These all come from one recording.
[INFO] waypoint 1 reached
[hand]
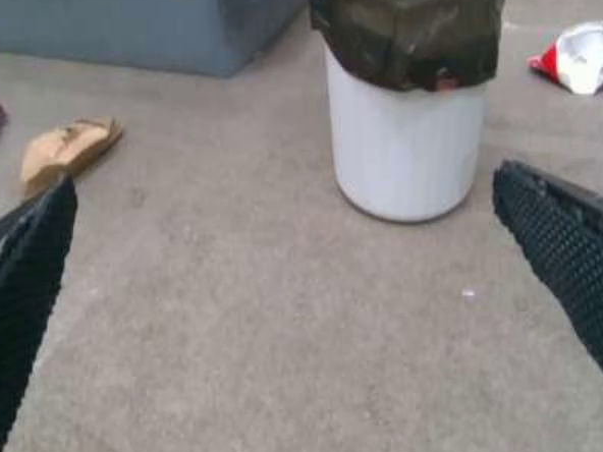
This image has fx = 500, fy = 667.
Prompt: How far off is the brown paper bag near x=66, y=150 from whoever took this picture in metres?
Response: Measured from the camera, the brown paper bag near x=66, y=150 is 0.814 meters away.

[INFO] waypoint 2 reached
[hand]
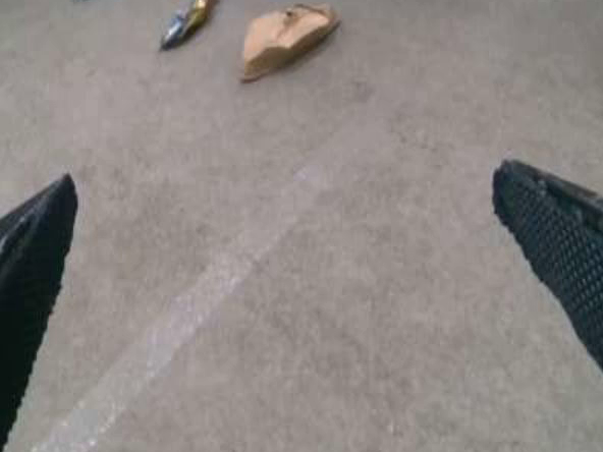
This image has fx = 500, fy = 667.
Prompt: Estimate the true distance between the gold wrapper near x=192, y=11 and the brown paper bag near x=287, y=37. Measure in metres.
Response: Measured point to point, the gold wrapper near x=192, y=11 and the brown paper bag near x=287, y=37 are 0.228 meters apart.

